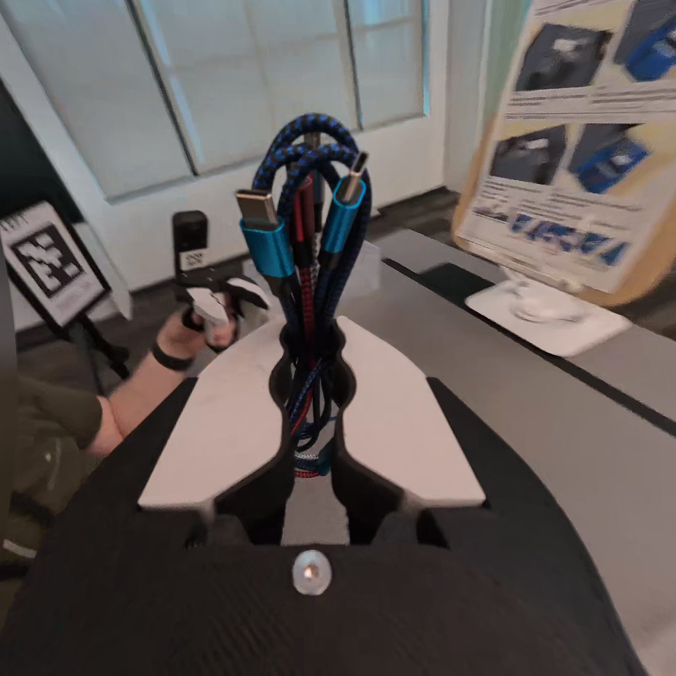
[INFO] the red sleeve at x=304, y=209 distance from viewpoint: 84mm
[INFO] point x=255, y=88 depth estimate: 2603mm
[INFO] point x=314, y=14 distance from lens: 2567mm
